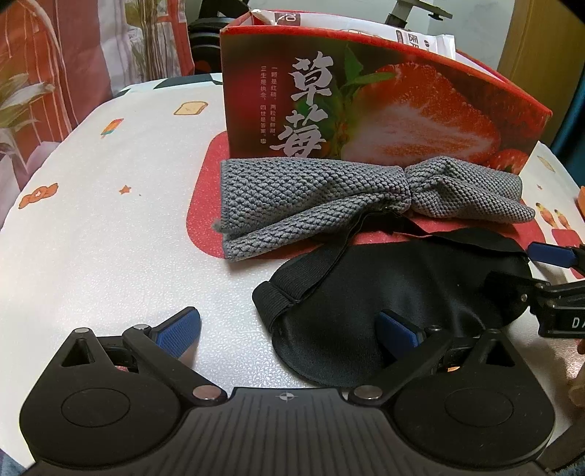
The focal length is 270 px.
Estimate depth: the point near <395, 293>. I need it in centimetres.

16.4 cm.

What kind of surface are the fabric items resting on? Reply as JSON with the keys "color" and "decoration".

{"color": "white", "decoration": "small colorful printed shapes and red patches"}

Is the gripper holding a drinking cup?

No, there's no cup in it.

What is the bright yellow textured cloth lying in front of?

The textured cloth is grey, not yellow; it's in front of a box.

